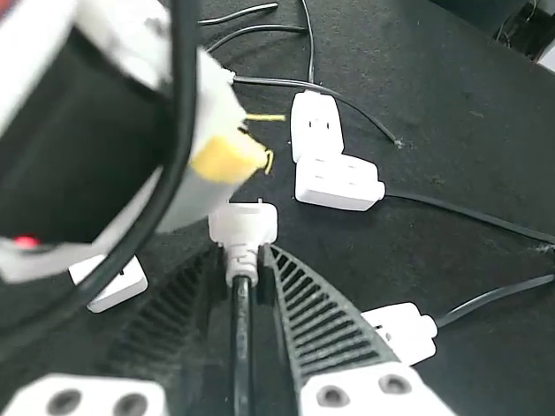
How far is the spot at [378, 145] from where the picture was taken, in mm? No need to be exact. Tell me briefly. Estimated at 289 millimeters.
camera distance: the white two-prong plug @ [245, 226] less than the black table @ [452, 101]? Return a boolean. True
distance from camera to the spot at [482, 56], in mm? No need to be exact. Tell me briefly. Somewhere near 357 millimeters.
